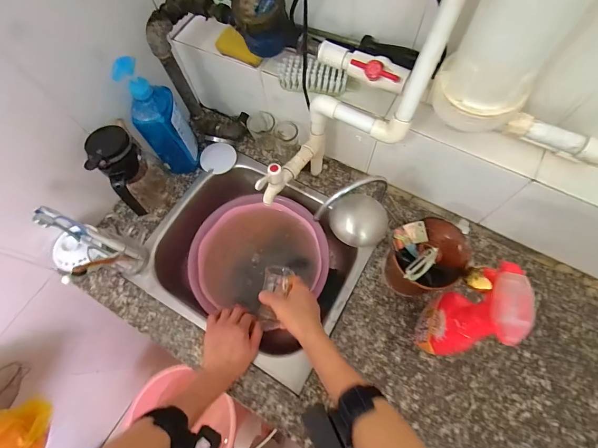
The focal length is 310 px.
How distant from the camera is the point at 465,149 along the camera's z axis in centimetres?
53.6

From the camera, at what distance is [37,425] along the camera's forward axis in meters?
0.58

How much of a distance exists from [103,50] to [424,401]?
828mm

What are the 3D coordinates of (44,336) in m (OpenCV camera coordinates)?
(-0.605, 0.267, 0.737)

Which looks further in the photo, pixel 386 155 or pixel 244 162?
pixel 244 162

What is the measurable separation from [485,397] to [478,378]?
0.03 meters

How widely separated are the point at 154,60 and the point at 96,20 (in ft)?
0.37

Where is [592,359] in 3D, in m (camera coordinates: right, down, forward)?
(0.522, 0.241, 0.553)

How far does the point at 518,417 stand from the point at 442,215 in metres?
0.37

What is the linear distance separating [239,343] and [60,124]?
493 millimetres

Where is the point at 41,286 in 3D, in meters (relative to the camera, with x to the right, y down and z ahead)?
(-0.522, 0.128, 0.631)

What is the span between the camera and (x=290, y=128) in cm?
67.8

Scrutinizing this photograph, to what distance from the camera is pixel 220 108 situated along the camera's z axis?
0.81 m

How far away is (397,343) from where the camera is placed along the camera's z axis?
56.3cm

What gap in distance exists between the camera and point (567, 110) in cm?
46.6

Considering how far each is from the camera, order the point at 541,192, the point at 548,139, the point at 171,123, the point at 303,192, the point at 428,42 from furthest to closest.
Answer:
the point at 303,192 > the point at 171,123 > the point at 541,192 > the point at 548,139 > the point at 428,42

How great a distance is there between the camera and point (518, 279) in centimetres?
32.7

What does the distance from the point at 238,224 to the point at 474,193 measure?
0.50 meters

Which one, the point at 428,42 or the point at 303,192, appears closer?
the point at 428,42

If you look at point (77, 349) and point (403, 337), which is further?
point (77, 349)

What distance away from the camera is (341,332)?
22.65 inches

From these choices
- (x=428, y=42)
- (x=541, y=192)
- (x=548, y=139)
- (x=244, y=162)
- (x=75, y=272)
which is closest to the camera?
(x=428, y=42)

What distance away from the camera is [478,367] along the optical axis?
1.790ft
